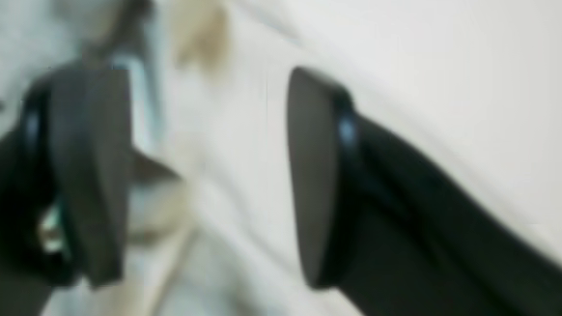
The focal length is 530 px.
From the camera, how far is the spot at pixel [367, 171]? Round it. Tell me briefly. Looks like 9 centimetres.
How far is the spot at pixel [367, 171] from the spot at pixel [410, 75]? Round it. Tell me briefly. Somewhere around 21 centimetres.
Distance to the spot at pixel [487, 105] exceeds distance to the spot at pixel [463, 270] by how much? Round it. Tell me briefly. About 24 centimetres.
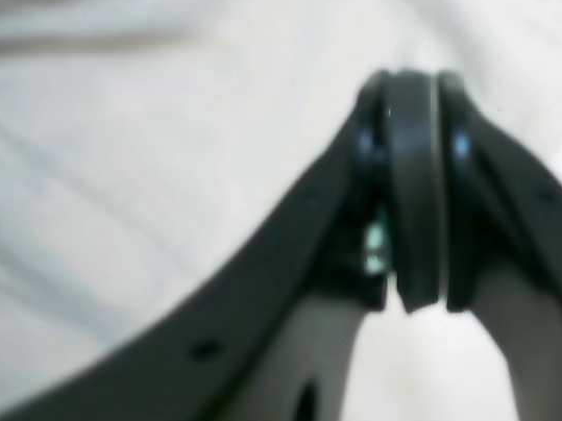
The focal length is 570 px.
From the camera, how far is the shirt at [24, 39]? Round it. Tell me briefly. Looks like 14 centimetres.
How far is the shirt at [24, 39] from the spot at pixel [164, 50]? Round it. Tell me briefly. Somewhere around 3 centimetres.
Distance to the spot at pixel [50, 6] exceeds distance to the spot at pixel [359, 191] by how much? Round it. Tell me briefly. About 5 centimetres.
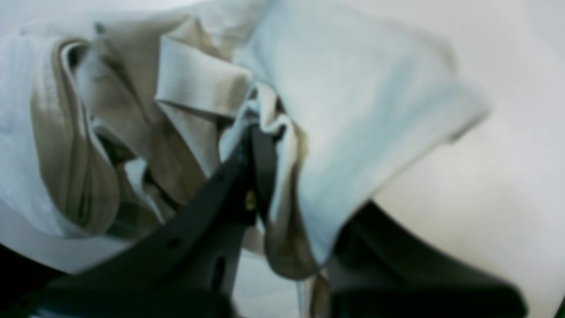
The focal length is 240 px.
From the camera, how far is the spot at pixel [557, 260]? Round it. Tell me briefly. Looks like 15 centimetres.
How far is the spot at pixel [134, 302] from the spot at pixel [446, 174]? Round it. Tell me briefly. Somewhere around 17 centimetres.
Distance to the spot at pixel [192, 228] exceeds distance to the spot at pixel [134, 302] by how much? Round it. Tell me briefly. About 3 centimetres.
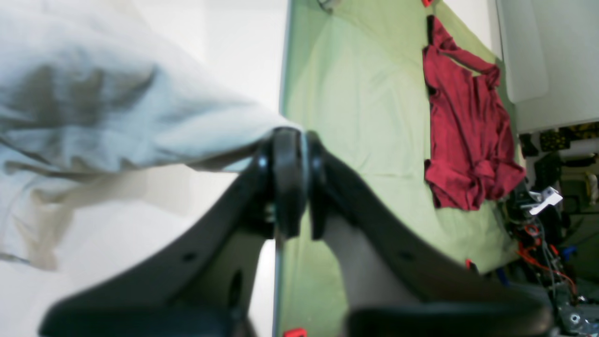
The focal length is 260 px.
From the camera, how far is the dark red garment at [463, 117]? Round it. Tell me briefly. Looks like 64 centimetres.
How far is the dark red garment at [463, 117] from the green floor mat at [365, 117]? Round it. Tell me briefly. Somewhere around 40 centimetres.
Distance to the spot at pixel [525, 49] exceeds distance to the green floor mat at [365, 117] by how much? Round it. Tell me briefly. About 49 centimetres.
